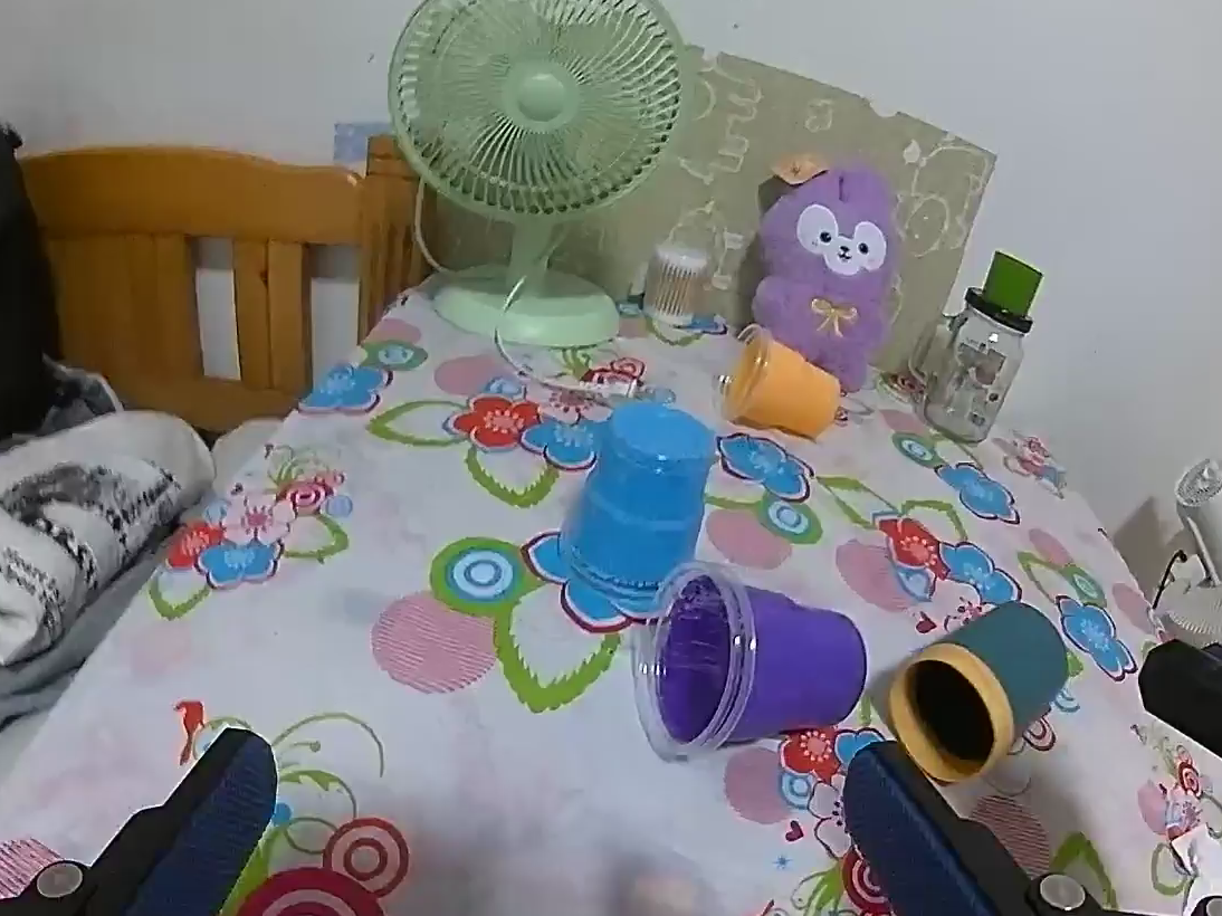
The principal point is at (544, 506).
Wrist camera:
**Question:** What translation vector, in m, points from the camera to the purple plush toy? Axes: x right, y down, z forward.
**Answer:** (0.258, -0.287, 0.559)

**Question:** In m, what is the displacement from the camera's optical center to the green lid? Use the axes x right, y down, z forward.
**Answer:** (0.418, -0.231, 0.497)

